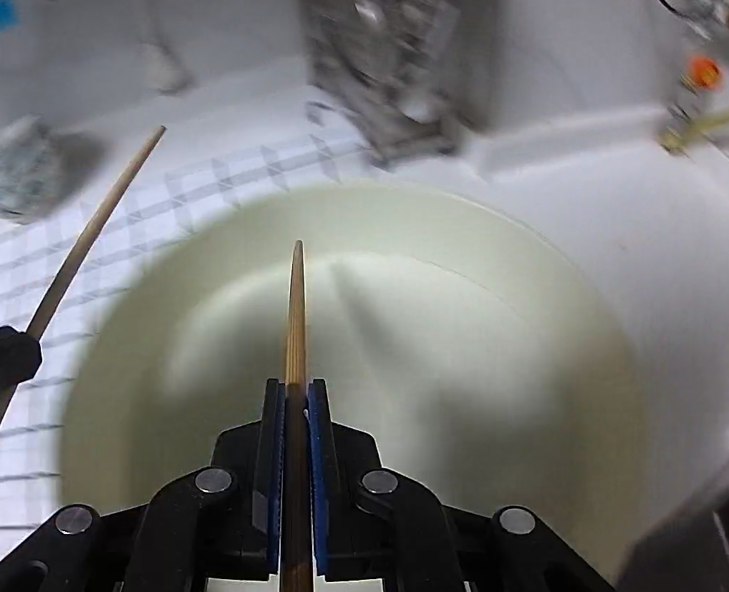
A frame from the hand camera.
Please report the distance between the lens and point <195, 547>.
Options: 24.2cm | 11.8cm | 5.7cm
5.7cm
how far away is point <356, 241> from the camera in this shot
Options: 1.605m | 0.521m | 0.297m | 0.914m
0.297m
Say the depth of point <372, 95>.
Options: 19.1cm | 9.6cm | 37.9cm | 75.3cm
37.9cm
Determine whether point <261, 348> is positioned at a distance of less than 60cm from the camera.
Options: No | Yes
Yes
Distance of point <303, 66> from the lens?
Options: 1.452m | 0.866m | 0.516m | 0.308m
0.516m
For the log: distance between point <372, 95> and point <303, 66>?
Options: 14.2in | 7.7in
7.7in
